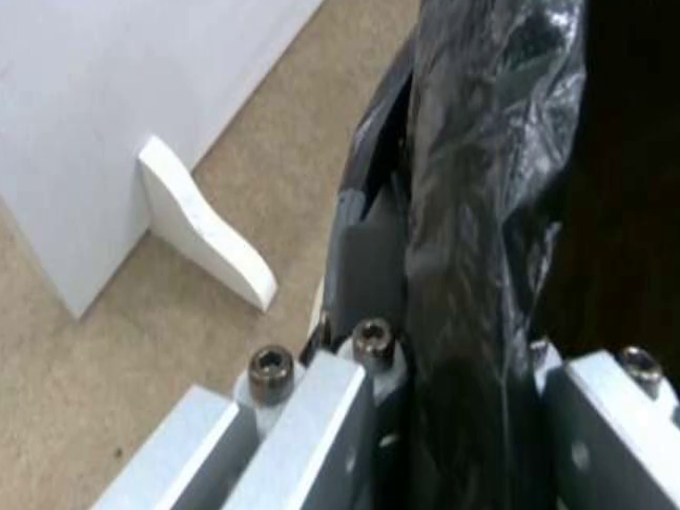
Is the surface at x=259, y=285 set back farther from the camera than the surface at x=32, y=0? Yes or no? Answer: yes
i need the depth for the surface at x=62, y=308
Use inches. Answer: The depth of the surface at x=62, y=308 is 20.5 inches.
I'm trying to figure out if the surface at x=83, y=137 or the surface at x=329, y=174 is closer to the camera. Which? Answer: In the depth comparison of the surface at x=83, y=137 and the surface at x=329, y=174, the closer one is the surface at x=83, y=137.
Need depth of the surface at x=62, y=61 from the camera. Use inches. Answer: From the viewpoint of this photo, the surface at x=62, y=61 is 14.2 inches away.
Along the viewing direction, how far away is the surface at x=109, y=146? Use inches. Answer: The camera depth at the surface at x=109, y=146 is 17.3 inches.
